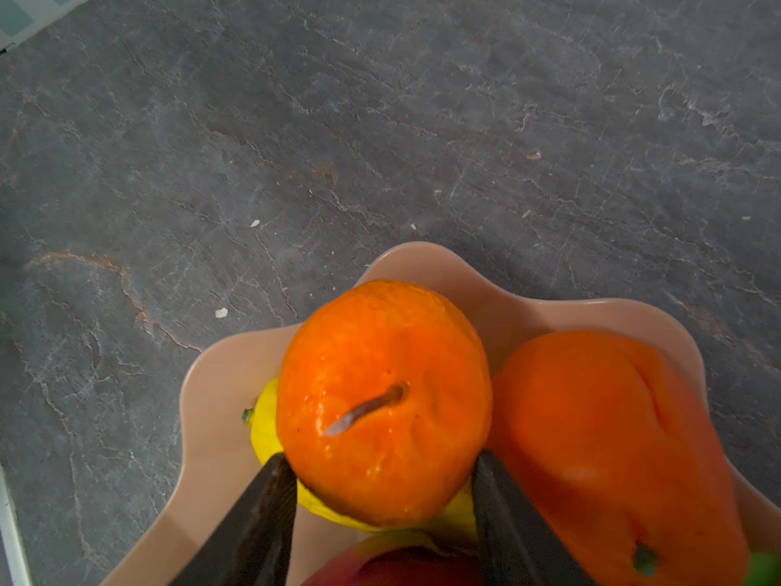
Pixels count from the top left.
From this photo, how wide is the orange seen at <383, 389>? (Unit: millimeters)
Approximately 55mm
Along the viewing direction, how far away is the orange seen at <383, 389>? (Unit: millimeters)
Approximately 83mm
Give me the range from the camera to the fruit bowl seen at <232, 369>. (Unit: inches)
Approximately 6.0in
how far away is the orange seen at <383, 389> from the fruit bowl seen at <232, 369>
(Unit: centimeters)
Approximately 9.6cm
